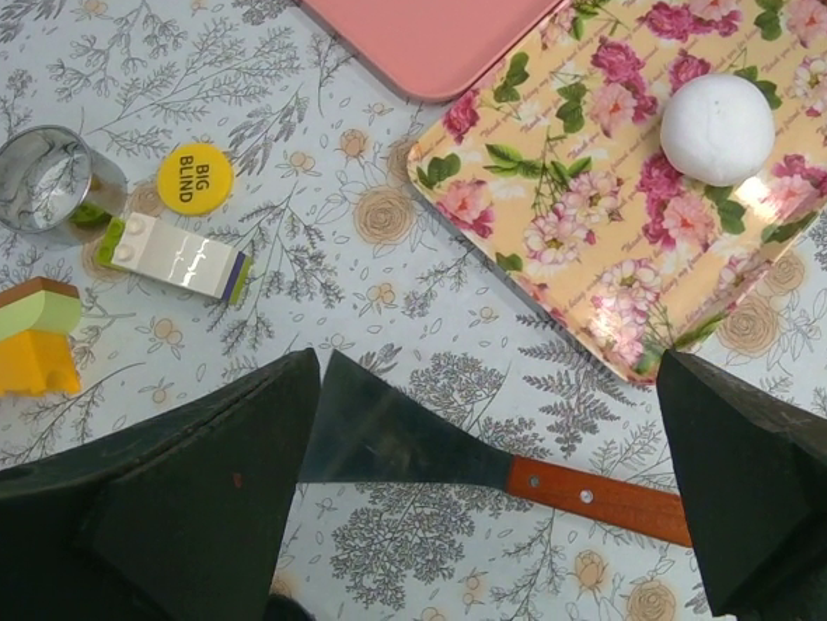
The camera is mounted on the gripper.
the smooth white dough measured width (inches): 2.6
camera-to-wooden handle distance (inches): 13.1
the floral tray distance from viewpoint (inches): 14.8
